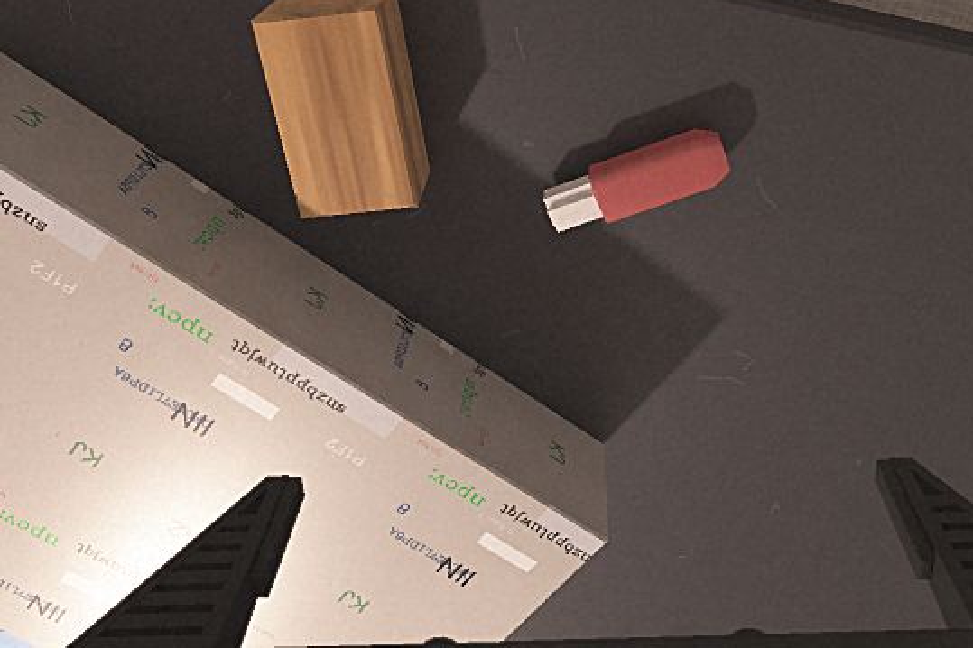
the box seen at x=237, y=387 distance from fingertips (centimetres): 14.4
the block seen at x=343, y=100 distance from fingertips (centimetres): 13.6
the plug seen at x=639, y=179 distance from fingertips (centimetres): 13.2
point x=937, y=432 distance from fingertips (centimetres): 21.4
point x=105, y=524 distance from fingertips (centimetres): 19.6
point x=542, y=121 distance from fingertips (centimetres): 14.5
